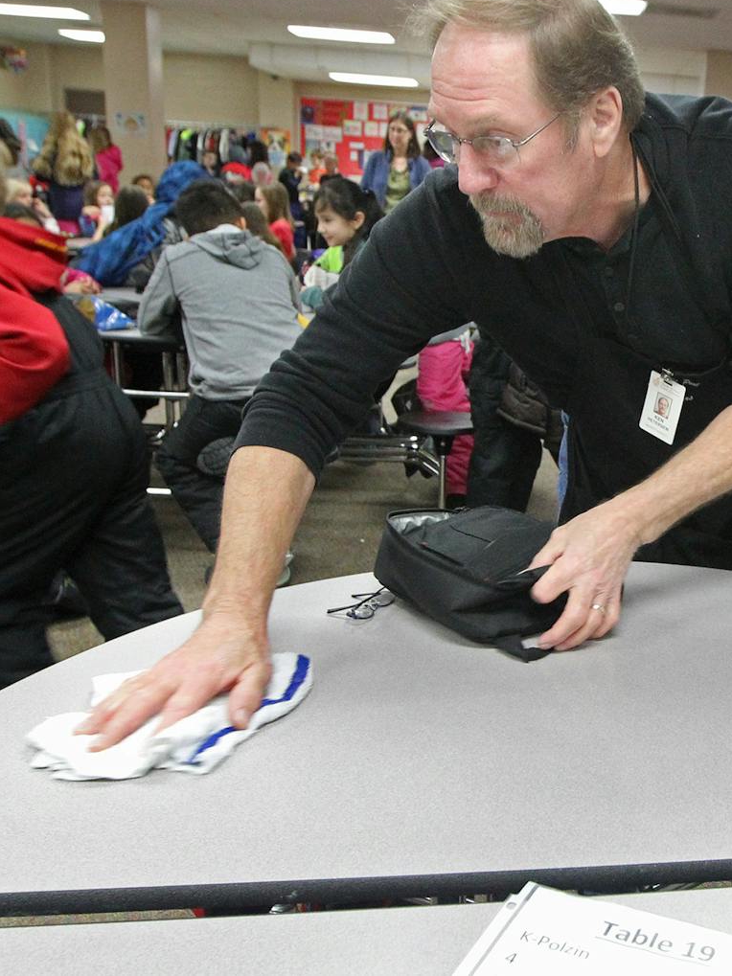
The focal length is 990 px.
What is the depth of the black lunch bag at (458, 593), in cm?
112.7
